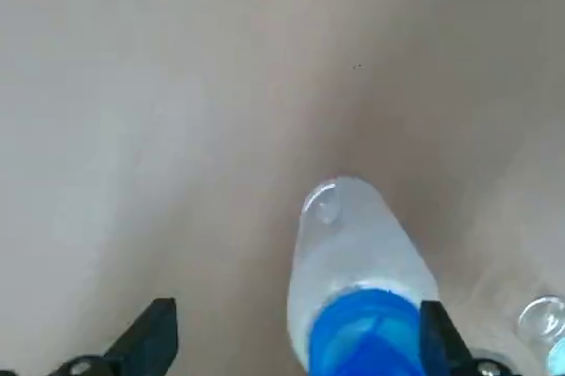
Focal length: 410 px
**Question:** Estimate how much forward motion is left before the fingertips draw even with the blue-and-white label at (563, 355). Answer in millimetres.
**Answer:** 200 mm or so.

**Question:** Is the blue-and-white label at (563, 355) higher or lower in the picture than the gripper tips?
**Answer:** The blue-and-white label at (563, 355) is lower in the picture.

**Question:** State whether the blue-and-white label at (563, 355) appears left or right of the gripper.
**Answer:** That's right.

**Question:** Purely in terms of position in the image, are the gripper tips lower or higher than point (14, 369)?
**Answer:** The gripper tips are higher in the image.

